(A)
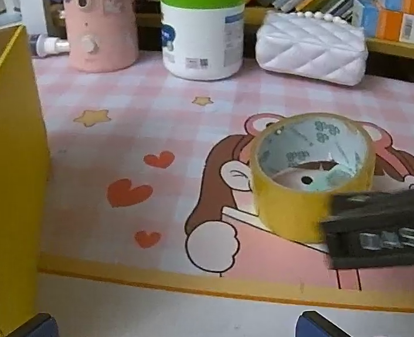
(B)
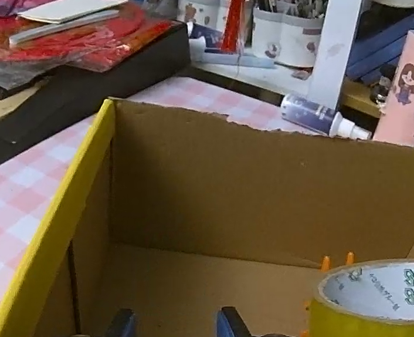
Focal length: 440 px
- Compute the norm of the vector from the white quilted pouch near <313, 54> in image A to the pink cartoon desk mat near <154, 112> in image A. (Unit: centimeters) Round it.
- 19 cm
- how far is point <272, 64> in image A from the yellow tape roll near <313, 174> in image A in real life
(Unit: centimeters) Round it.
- 20 cm
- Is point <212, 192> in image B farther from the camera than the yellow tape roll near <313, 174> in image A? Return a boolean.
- false
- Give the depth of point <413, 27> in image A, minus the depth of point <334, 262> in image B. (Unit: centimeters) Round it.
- 20 cm
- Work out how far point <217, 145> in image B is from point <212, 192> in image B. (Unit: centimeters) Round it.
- 3 cm
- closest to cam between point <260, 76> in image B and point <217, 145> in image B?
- point <217, 145> in image B
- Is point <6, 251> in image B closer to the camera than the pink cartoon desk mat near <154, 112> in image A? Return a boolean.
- true
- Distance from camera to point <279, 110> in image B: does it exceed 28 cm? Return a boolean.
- true
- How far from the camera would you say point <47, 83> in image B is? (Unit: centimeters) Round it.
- 50 cm
